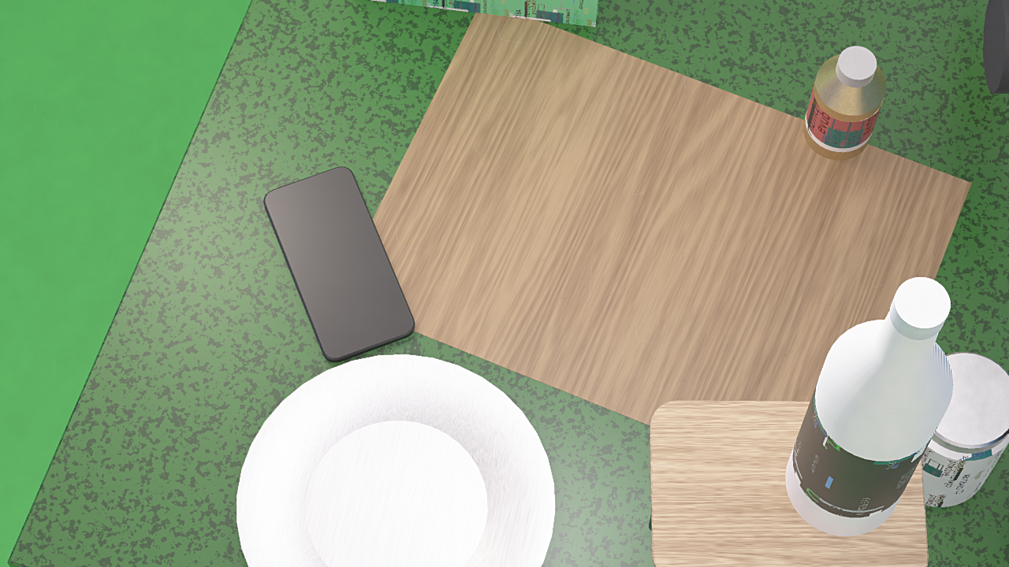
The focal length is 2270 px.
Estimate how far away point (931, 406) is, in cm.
130.2
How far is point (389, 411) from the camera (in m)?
1.76
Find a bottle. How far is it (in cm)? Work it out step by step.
Position in the image: (873, 414)
Endpoints: (819, 376), (933, 433)
Apparent size = √((933 − 819)² + (433 − 376)²) = 127 px
Real size ≈ 7.3 cm
Depth = focal length × real size / apparent size = 2270 × 7.3 / 127 = 130.5 cm
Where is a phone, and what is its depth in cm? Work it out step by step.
Position in the image: (339, 264)
Endpoints: (294, 281), (383, 246)
Apparent size = √((383 − 294)² + (281 − 246)²) = 96 px
Real size ≈ 7.6 cm
Depth = focal length × real size / apparent size = 2270 × 7.6 / 96 = 179.7 cm
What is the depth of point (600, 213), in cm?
184.0
